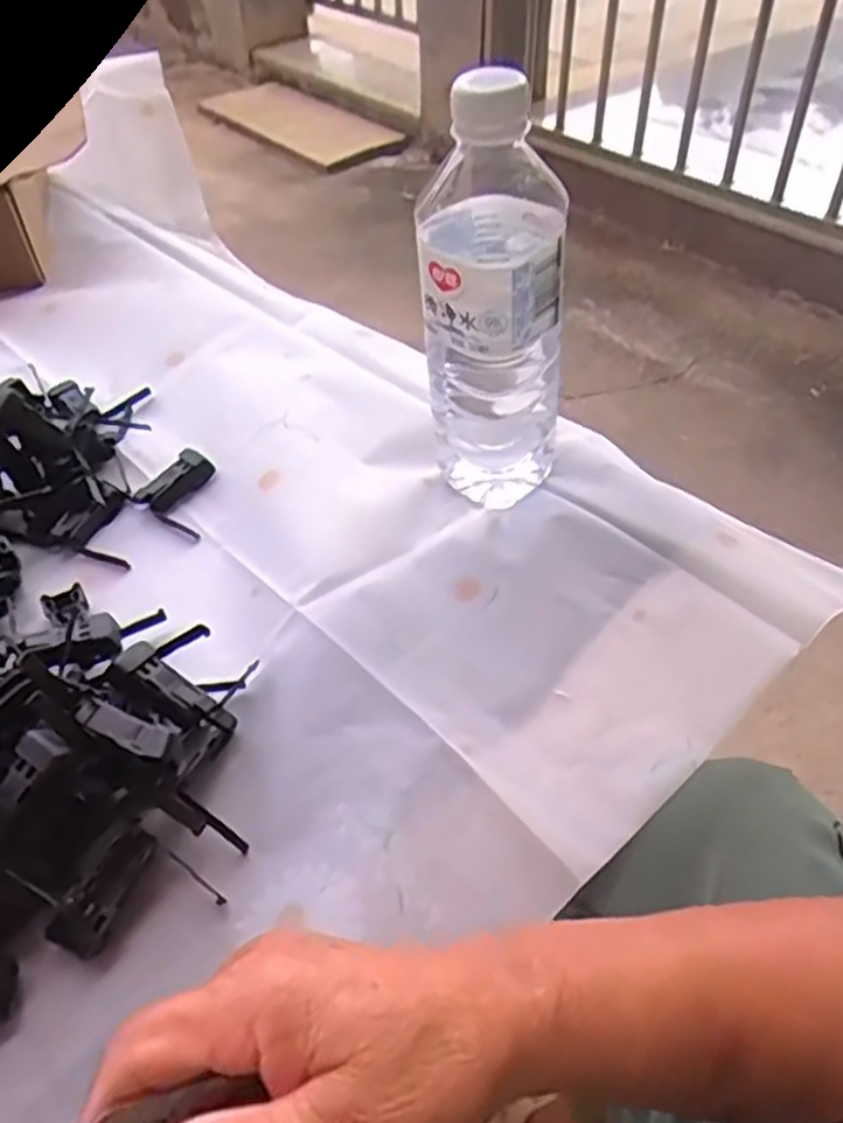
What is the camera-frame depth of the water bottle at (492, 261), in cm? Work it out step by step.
Edges: (489, 65), (489, 510)
True size parallel to the image plane ≈ 22.3 cm
Size in the image = 510 − 65 = 445 px
Focal length ≈ 840 px
Distance from the camera = focal length × true size ÷ size in the image = 840 × 22.3 ÷ 445 = 42.1 cm
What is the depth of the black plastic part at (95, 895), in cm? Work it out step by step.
Edges: (139, 828), (68, 951)
True size parallel to the image plane ≈ 5.5 cm
Size in the image = √((139 − 68)² + (951 − 828)²) = 142 px
Distance from the camera = focal length × true size ÷ size in the image = 840 × 5.5 ÷ 142 = 32.5 cm
